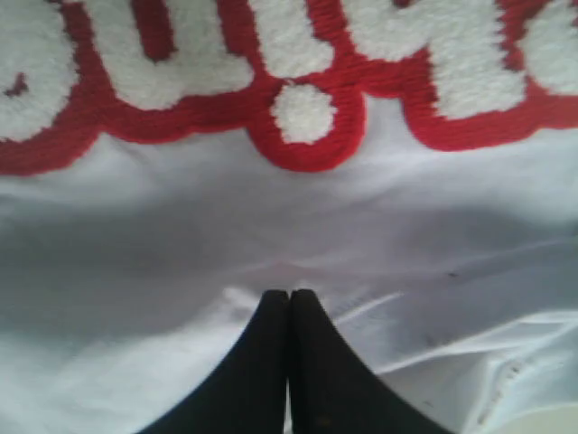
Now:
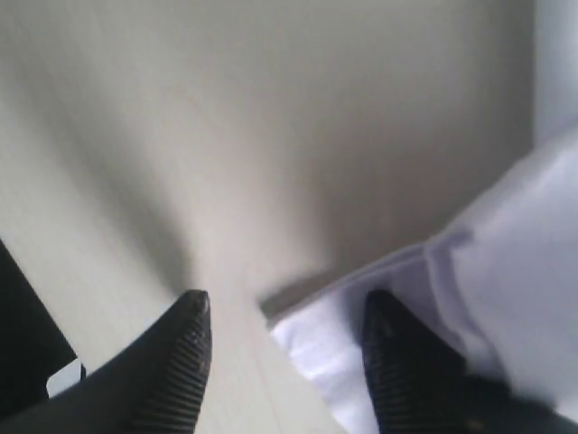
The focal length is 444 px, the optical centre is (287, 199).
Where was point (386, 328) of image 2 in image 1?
on the gripper
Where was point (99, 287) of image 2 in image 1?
out of view
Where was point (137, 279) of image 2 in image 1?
out of view
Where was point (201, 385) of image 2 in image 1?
on the gripper
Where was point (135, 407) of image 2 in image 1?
on the gripper
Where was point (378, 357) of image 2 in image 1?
on the gripper
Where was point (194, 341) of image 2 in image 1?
on the gripper
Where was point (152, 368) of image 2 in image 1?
on the gripper
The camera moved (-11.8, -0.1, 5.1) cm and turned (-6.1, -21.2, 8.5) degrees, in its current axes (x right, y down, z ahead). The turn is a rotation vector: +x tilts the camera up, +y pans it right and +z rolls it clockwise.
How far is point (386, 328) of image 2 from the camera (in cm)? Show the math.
Same point in image 1: it moves with the camera, so can't triangulate
Estimated depth ≈ 9.9 cm
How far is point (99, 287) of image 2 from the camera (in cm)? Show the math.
Same point in image 1: out of view, so can't triangulate
Estimated depth ≈ 13.3 cm
